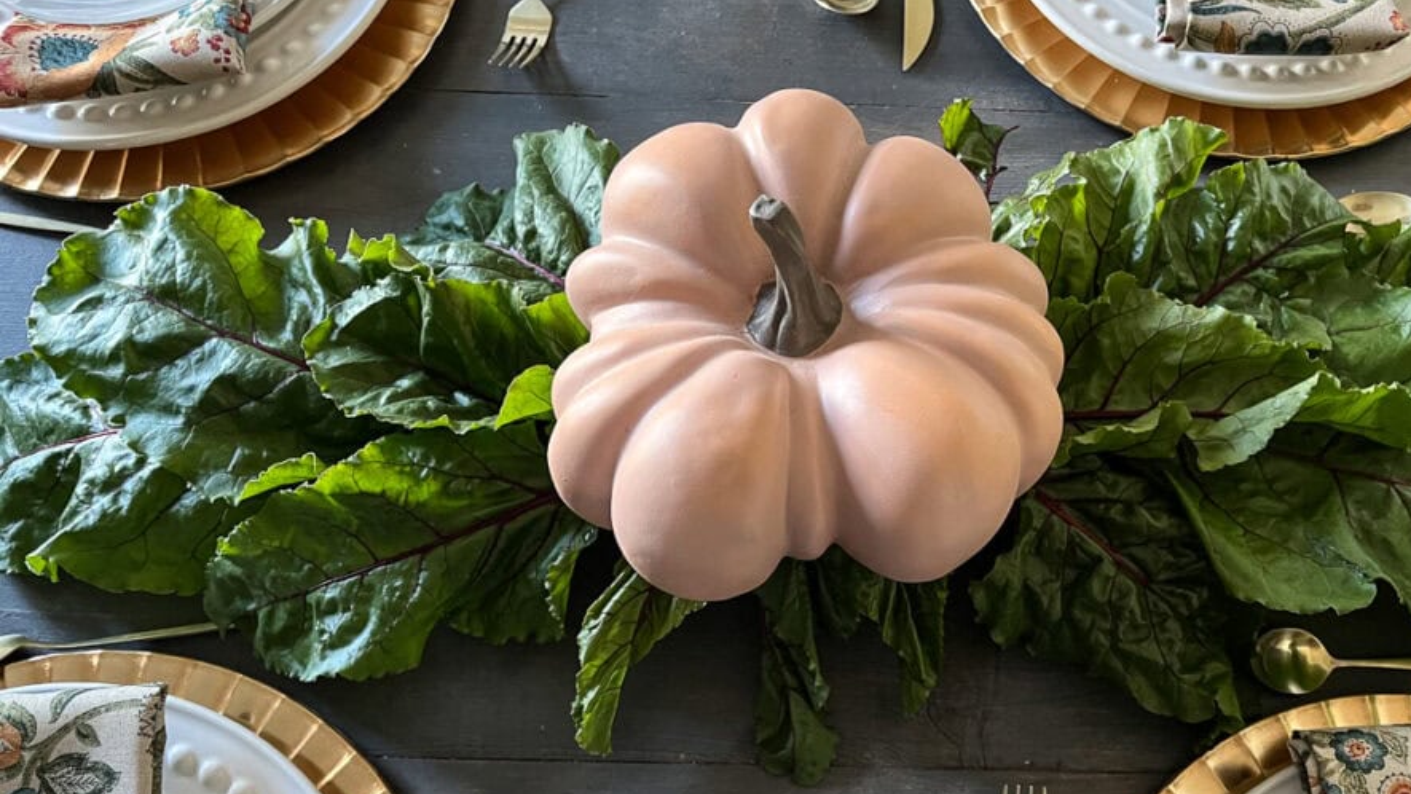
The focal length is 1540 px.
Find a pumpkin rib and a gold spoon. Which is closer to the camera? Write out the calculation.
Pumpkin rib: pixel (708, 482), depth ≈ 62.4 cm
Gold spoon: pixel (1314, 664), depth ≈ 77.3 cm
Comparison: 62.4 < 77.3
Answer: pumpkin rib
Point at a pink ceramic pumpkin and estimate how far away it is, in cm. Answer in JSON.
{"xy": [801, 356], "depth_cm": 65.6}
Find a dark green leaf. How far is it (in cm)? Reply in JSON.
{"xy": [1397, 496], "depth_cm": 77.5}
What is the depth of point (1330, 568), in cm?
76.0
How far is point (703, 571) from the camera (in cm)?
64.8
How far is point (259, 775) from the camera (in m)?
0.723
